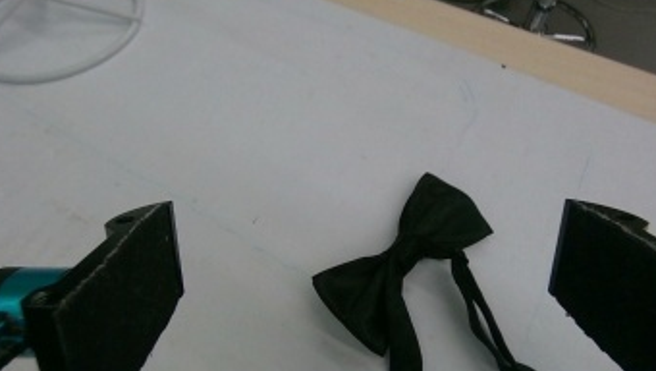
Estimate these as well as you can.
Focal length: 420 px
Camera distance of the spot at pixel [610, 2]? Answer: 138.6 cm.
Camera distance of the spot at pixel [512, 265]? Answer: 21.5 cm.
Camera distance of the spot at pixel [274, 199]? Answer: 23.7 cm.
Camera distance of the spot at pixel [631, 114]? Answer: 27.1 cm.
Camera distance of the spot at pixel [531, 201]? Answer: 23.6 cm.
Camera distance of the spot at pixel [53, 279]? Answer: 6.3 cm.
